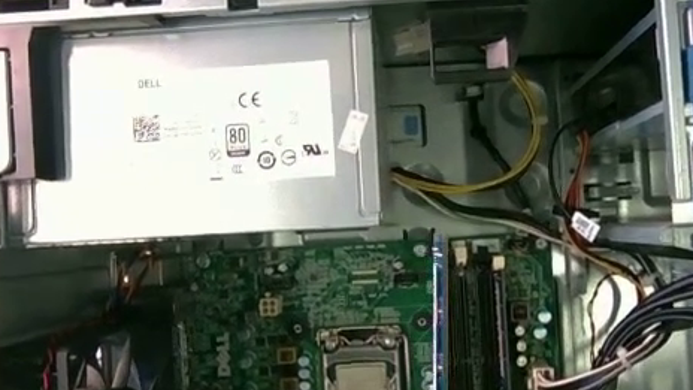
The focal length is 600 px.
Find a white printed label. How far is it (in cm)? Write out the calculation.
Pixel: (256, 123)
Edge pixels: (127, 131), (332, 118)
Apparent size = sqrt((332 - 127)^2 + (131 - 118)^2) = 205 px
Actual size: about 7.7 cm
Distance from the camera = focal length * actual size / apparent size = 600 * 7.7 / 205 = 22.5 cm
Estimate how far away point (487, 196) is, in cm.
36.2
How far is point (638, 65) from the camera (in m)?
0.26
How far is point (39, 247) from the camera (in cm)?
23.6
